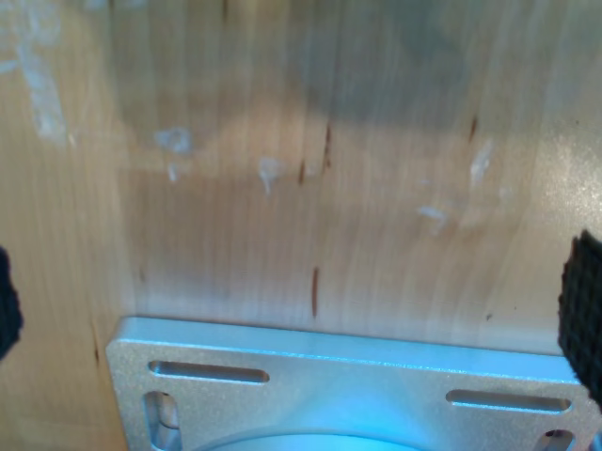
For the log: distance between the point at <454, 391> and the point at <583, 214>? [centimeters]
Approx. 6.1 cm
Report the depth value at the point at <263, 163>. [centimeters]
Approx. 12.3 cm
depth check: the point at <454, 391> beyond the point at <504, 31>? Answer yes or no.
Yes
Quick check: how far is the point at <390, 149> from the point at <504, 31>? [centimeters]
Approx. 3.1 cm
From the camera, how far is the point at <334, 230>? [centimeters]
Approx. 13.3 cm
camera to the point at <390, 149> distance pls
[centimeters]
Approx. 11.9 cm
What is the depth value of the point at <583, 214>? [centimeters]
Approx. 12.5 cm
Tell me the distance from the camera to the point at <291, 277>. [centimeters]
Approx. 14.2 cm
